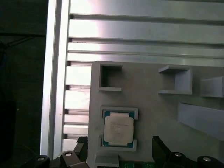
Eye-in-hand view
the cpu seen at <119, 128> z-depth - 20.5 centimetres
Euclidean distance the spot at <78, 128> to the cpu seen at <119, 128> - 6.9 centimetres
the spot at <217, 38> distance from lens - 23.1 centimetres
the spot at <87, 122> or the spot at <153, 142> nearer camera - the spot at <153, 142>
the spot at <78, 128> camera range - 22.7 centimetres
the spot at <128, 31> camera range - 23.2 centimetres
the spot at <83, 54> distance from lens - 23.2 centimetres
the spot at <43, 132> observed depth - 22.7 centimetres
